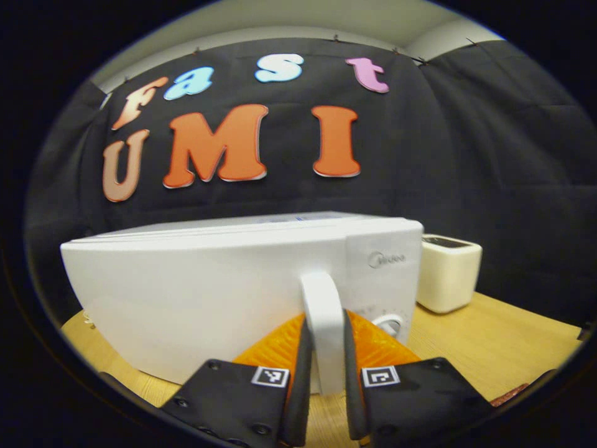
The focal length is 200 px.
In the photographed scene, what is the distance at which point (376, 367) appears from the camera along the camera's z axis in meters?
0.063

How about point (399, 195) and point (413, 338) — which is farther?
point (399, 195)

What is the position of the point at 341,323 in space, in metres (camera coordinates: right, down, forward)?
(0.024, 0.065, 0.100)

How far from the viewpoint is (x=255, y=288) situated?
0.119 metres

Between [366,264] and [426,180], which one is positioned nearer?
[366,264]

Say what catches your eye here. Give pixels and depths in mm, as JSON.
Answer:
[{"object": "white microwave", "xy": [203, 298], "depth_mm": 118}]

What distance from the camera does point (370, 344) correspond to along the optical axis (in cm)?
8.4

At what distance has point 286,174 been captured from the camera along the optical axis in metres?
0.630

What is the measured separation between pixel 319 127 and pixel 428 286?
640 millimetres

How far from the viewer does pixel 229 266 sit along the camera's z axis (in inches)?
4.61

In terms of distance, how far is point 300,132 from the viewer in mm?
620

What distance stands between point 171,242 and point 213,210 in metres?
0.546

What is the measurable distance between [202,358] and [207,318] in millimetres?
59

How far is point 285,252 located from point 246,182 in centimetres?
55.5

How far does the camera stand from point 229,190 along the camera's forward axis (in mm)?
621

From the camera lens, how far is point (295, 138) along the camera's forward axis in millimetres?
620

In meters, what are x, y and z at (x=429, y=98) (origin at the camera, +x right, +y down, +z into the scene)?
(0.487, -0.567, 0.499)

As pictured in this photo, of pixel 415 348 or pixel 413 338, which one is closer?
pixel 415 348
